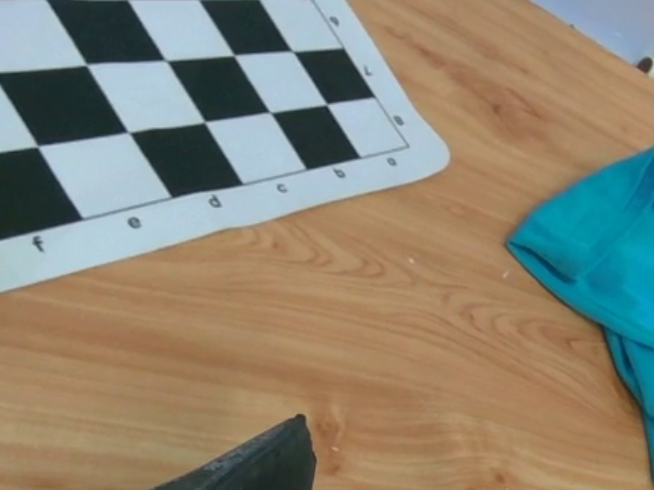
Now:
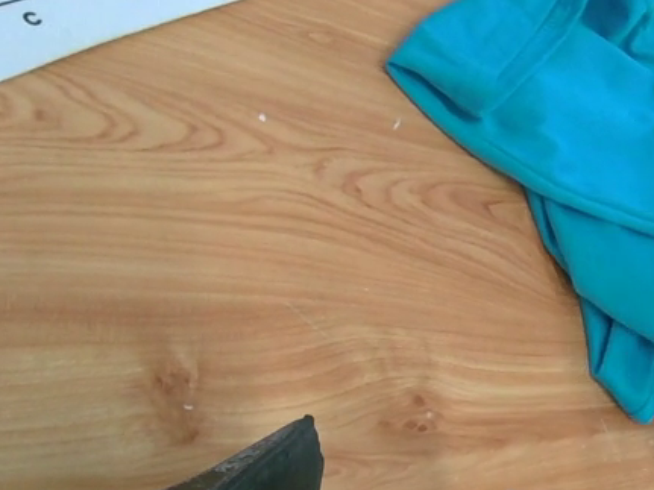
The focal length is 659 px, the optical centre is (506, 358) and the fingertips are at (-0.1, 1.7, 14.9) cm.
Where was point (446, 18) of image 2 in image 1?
[550, 207]
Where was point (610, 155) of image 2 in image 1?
out of view
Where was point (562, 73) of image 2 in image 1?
[638, 246]
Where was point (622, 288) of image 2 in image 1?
out of view
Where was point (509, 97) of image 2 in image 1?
[598, 265]
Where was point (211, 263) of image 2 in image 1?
[365, 352]
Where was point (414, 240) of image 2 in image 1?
[509, 359]
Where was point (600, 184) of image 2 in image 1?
out of view
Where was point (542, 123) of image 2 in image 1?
[623, 283]
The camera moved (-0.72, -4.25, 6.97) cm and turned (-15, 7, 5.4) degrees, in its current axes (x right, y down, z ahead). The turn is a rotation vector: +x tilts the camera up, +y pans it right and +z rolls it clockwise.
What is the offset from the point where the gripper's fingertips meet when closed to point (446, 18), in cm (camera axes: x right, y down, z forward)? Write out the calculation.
Same point in image 1: (550, 207)
Lens distortion: small, but the point shifts too little to triangulate reliably
Depth ≈ 32.3 cm
Right of the camera = (x - centre x) · depth / focal length = (446 - 506) · 32.3 / 659 = -2.9 cm
Down from the camera = (y - centre y) · depth / focal length = (18 - 358) · 32.3 / 659 = -16.7 cm
Offset = (right, down, depth) - fingertips = (-2.9, -16.7, 32.3) - (-0.1, 1.7, 14.9) = (-2.8, -18.4, 17.4) cm
Between the fingers? no
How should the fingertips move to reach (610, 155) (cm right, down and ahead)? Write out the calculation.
Same point in image 1: out of view, so can't triangulate
Depth ≈ 35.0 cm
Right of the camera = (x - centre x) · depth / focal length = (610 - 506) · 35.0 / 659 = 5.5 cm
Down from the camera = (y - centre y) · depth / focal length = (155 - 358) · 35.0 / 659 = -10.8 cm
Offset = (right, down, depth) - fingertips = (5.5, -10.8, 35.0) - (-0.1, 1.7, 14.9) = (5.6, -12.5, 20.1) cm
Between the fingers? no
